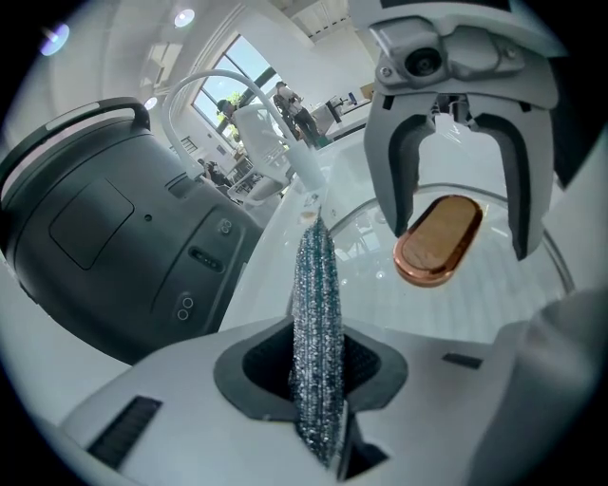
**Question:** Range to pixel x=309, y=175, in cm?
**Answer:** about 32.4 cm

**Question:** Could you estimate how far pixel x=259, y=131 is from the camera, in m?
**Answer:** about 0.780 m

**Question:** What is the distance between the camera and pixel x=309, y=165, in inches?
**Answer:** about 12.2 in

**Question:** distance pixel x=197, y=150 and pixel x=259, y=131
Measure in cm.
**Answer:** about 672.1 cm

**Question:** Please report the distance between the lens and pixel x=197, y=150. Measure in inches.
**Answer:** about 182.5 in

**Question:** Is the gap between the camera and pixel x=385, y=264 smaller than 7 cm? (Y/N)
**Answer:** N

